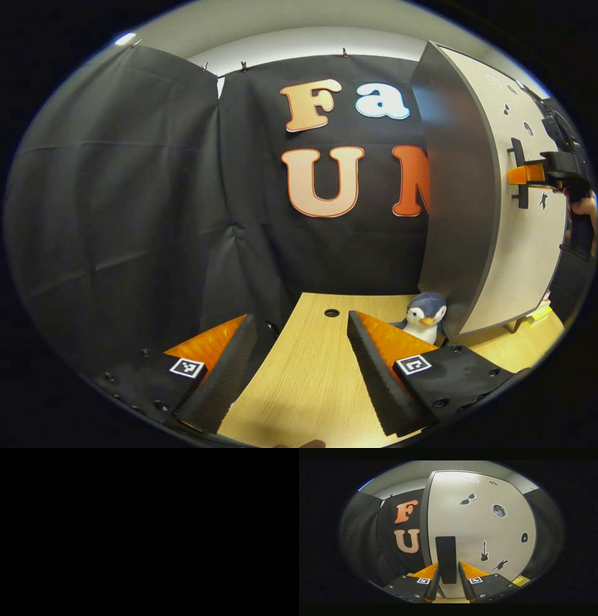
(1) Camera-wise, the upright handle @ (446, 557) or the moon @ (499, 510), which is closer?
Solution: upright handle
(2) Depth-wise, the guitar @ (484, 551) or pixel (391, 531): which comes first?
Solution: guitar @ (484, 551)
(3) How far from the camera would you say pixel (494, 494) is in inches?
Solution: 6.3
(4) Pixel (422, 576) and the cabinet door @ (481, 527): which of them is farther from the lens?
Solution: cabinet door @ (481, 527)
(5) Please tell me the depth of pixel (491, 568) as seen from the camera. (in inches)
Solution: 6.3
(6) what depth is pixel (394, 532) at
(in inches)
Solution: 24.0
(7) Along the viewing direction, how far away is pixel (401, 578) in inches?
Solution: 2.4
(8) How far is it from the guitar @ (484, 551) over to the upright handle @ (446, 557) in inches?
Solution: 3.7
